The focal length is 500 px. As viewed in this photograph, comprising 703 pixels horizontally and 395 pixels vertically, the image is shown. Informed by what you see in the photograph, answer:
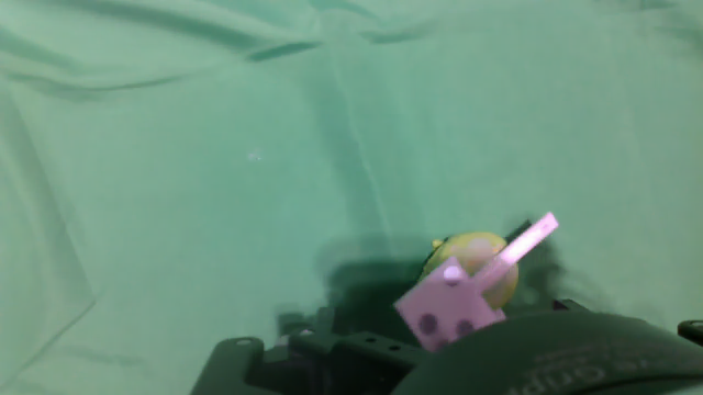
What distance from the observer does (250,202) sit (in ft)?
0.924

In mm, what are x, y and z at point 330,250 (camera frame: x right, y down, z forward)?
(-17, 30, 288)

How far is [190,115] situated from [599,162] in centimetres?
24.7

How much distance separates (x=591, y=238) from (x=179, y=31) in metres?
0.273

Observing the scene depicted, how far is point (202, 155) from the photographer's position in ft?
0.911

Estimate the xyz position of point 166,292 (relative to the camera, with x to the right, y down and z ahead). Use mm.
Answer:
(-106, 51, 275)

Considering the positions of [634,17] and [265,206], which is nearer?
[265,206]

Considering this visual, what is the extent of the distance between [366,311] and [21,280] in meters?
0.187

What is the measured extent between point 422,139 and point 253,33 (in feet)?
0.375

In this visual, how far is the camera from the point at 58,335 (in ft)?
0.877

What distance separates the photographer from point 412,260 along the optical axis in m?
0.295

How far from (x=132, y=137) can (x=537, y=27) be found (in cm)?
24.6

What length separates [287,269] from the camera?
28.5 centimetres

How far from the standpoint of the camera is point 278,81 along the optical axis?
28.3 cm

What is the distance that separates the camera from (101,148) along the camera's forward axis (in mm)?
270

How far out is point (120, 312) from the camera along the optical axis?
0.892 ft

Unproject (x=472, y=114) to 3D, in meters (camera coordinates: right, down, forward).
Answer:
(0.069, -0.051, 0.300)

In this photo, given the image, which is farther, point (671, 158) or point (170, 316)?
point (671, 158)

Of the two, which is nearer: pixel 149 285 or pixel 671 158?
pixel 149 285

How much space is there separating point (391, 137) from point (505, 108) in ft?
0.241

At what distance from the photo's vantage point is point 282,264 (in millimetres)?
284
